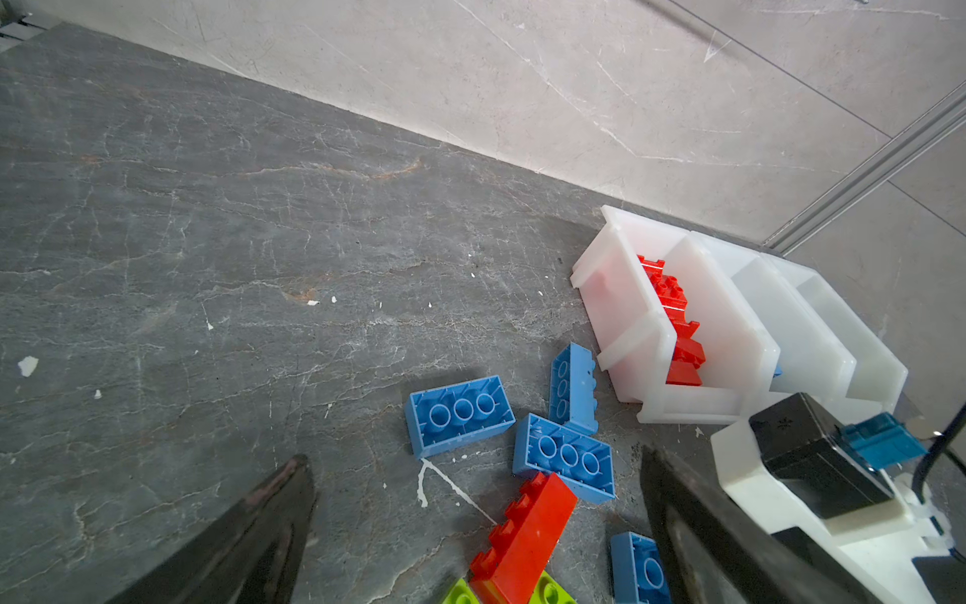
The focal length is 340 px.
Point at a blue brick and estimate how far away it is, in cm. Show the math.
Pixel: (551, 447)
Endpoints: (515, 441), (613, 477)
Size in pixels = sqrt((613 - 515)^2 + (477 - 441)^2) = 104 px
Real size ≈ 6.9 cm
Distance from the camera = focal length * real size / size in pixels = 340 * 6.9 / 104 = 22.6 cm
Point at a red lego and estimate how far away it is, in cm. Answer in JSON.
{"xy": [507, 567], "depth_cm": 16.4}
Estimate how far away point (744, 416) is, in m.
0.288
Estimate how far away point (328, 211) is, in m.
0.300
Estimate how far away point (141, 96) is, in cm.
30.0
